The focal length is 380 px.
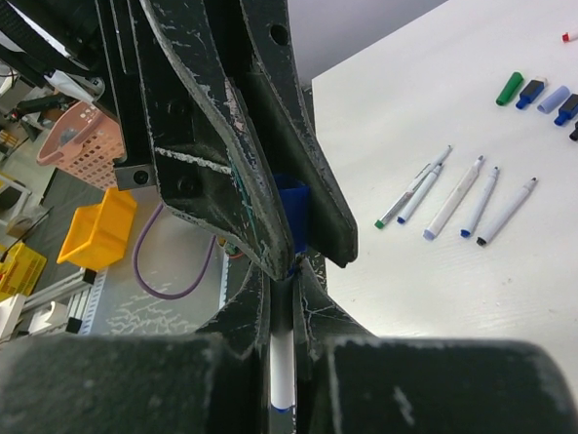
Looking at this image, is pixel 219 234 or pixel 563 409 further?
pixel 219 234

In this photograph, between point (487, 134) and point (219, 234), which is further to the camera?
point (487, 134)

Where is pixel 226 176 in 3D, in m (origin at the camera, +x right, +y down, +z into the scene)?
(-0.020, -0.013, 0.121)

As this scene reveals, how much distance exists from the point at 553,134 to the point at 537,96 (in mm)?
58

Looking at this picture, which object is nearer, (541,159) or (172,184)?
(172,184)

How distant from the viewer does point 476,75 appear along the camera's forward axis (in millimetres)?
484

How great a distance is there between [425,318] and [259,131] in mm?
313

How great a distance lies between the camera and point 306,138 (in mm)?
114

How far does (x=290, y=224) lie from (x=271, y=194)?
0.041ft

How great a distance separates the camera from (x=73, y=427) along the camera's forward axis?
0.098ft

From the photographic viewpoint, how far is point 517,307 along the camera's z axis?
332mm

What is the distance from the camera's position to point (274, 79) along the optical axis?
0.394ft

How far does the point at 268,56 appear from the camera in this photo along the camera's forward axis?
12.3 cm

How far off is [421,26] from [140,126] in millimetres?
575

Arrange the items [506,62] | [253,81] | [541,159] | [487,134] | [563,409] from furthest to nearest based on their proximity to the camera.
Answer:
1. [506,62]
2. [487,134]
3. [541,159]
4. [253,81]
5. [563,409]

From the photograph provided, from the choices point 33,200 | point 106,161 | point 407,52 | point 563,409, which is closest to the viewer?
point 563,409

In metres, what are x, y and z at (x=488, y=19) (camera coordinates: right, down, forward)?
(0.273, -0.269, 0.517)

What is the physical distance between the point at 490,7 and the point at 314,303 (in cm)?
59.8

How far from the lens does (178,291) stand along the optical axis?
2.033 ft

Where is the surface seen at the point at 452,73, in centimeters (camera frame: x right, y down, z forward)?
(21.9, -19.2, 50.8)

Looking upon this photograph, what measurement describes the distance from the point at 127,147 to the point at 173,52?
0.058 metres

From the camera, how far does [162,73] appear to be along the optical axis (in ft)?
0.429

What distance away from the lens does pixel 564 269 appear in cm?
32.6
